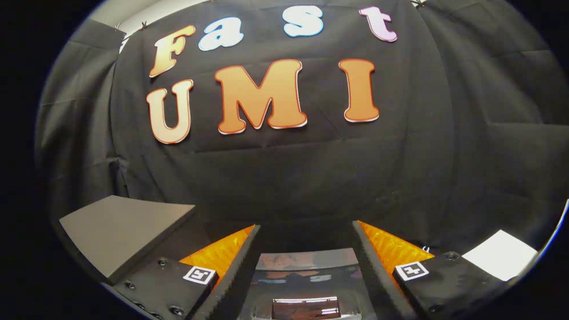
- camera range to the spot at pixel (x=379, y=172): 76.9 centimeters.
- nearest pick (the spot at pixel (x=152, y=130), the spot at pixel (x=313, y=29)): The spot at pixel (x=313, y=29).
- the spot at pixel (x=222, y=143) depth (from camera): 77.3 centimeters.
